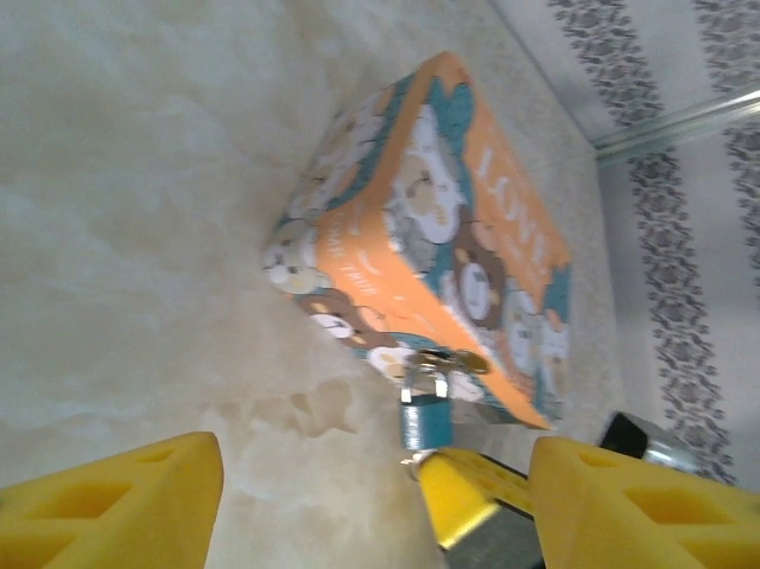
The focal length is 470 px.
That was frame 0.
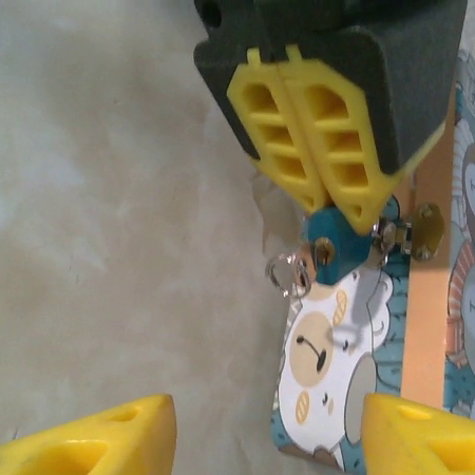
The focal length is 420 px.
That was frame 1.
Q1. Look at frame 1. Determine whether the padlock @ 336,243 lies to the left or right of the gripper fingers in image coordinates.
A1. Right

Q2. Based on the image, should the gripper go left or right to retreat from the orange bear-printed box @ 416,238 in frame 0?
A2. Left

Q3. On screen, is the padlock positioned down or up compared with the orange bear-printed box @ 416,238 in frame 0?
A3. Down

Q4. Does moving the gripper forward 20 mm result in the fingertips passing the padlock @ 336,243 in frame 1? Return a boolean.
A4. False

